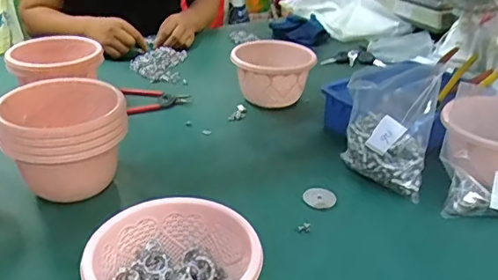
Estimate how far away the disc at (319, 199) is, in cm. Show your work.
Edges: (302, 198), (336, 198)
Physical size ≈ 4.6 cm
Size in the image = 336 - 302 = 34 px
Focal length ≈ 490 px
Depth = focal length * physical size / size in the image = 490 * 4.6 / 34 = 66.3 cm
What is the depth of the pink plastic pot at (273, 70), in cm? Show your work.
Edges: (230, 58), (317, 58)
Physical size ≈ 16.1 cm
Size in the image = 317 - 230 = 87 px
Depth = focal length * physical size / size in the image = 490 * 16.1 / 87 = 90.7 cm
